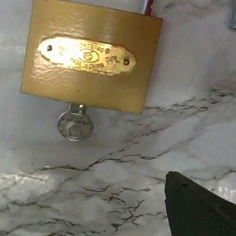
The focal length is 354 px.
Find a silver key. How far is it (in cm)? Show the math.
Pixel: (75, 124)
Endpoints: (57, 122), (92, 122)
Size in the image = 92 - 57 = 35 px
True size ~ 2.0 cm
Distance from the camera = focal length * true size / size in the image = 354 * 2.0 / 35 = 20.2 cm
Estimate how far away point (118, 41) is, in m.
0.18
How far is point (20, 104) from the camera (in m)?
0.20
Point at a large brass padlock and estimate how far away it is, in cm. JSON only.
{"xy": [92, 53], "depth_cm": 17.9}
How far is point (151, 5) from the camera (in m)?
0.19
